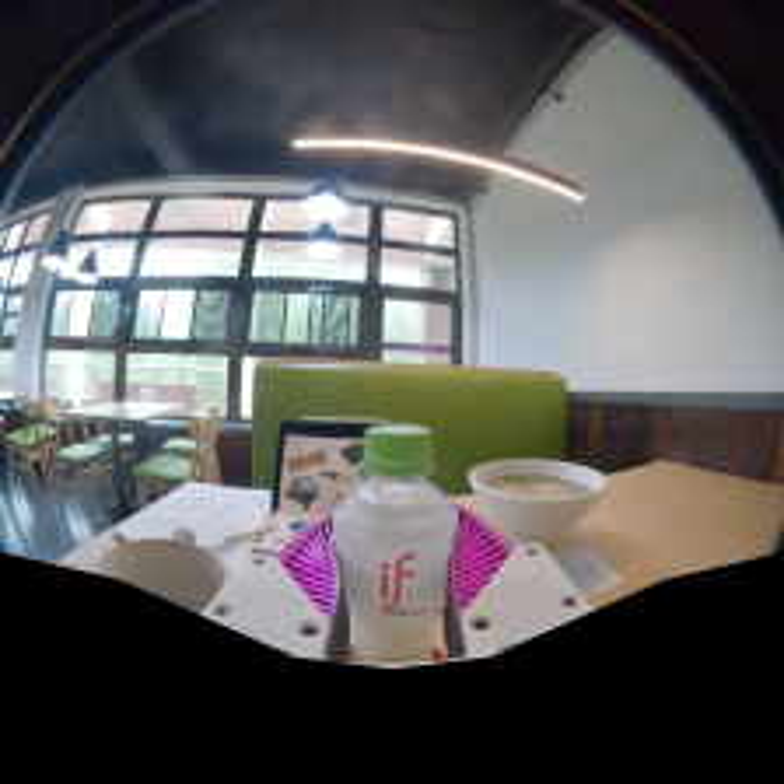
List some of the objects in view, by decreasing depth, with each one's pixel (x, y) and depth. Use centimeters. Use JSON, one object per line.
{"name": "black pendant lamp", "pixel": [323, 243], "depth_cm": 217.3}
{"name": "wooden chair", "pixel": [180, 446], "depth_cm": 194.8}
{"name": "black pendant lamp", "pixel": [323, 201], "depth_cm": 164.5}
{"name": "wooden chair", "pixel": [159, 474], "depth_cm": 128.6}
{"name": "green bench seat", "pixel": [474, 414], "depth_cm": 114.9}
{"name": "linear ceiling light", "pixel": [509, 166], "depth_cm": 88.9}
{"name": "white paper sheet", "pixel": [211, 516], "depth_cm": 39.6}
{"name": "beige bowl", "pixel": [519, 519], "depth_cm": 29.2}
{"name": "white paper sheet", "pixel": [582, 565], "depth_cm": 26.9}

